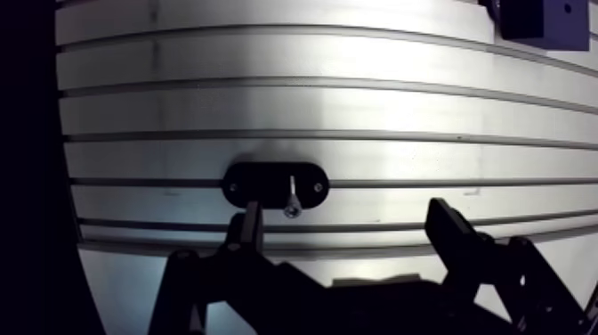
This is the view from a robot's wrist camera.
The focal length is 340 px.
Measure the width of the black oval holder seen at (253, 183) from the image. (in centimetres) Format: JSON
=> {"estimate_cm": 4.4}
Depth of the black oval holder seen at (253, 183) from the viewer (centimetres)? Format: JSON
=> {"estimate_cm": 32.5}
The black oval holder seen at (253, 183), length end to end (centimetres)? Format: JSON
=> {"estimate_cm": 10.7}
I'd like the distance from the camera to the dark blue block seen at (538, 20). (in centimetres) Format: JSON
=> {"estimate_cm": 22.9}
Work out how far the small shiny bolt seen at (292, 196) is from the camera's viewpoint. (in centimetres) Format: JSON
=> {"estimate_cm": 30.0}
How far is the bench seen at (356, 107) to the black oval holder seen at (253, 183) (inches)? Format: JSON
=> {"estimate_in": 4.8}
